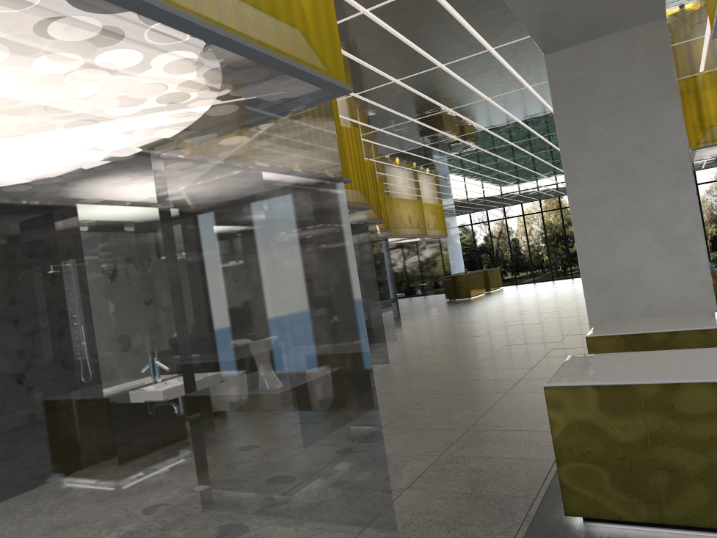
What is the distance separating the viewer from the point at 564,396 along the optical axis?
549 centimetres

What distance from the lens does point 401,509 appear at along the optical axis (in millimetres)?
6152

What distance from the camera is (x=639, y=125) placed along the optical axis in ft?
35.6

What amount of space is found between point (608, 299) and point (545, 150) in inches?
614

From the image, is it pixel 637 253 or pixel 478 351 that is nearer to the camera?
pixel 637 253

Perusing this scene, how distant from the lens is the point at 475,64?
42.1ft

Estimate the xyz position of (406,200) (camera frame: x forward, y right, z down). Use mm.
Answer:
(33650, 2275, -3482)

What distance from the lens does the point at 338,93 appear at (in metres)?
5.70

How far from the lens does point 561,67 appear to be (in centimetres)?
1120

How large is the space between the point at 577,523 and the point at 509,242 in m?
46.0

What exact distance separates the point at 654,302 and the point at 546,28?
4.43 m

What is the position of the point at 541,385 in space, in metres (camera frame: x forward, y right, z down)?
(11.50, 2.92, 1.95)

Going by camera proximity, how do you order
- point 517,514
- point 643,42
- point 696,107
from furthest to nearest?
point 696,107, point 643,42, point 517,514

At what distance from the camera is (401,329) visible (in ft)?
83.5

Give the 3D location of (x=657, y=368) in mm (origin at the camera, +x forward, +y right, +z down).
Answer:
(5755, 2313, 805)

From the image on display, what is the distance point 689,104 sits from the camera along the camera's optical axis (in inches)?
699

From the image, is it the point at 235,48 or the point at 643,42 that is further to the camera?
the point at 643,42

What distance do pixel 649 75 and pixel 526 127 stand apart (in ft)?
32.2

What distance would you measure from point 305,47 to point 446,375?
953 centimetres

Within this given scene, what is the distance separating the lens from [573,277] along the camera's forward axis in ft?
161

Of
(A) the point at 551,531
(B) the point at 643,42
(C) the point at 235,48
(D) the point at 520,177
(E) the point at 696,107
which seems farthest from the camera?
(D) the point at 520,177

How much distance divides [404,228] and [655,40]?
72.9 ft
